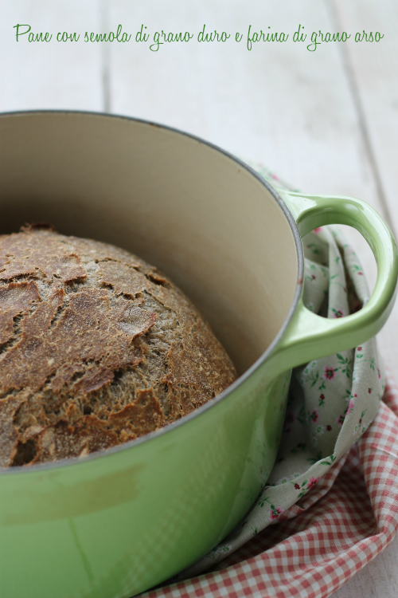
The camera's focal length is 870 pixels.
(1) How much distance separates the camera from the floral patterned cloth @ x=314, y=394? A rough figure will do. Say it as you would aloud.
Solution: twenty inches
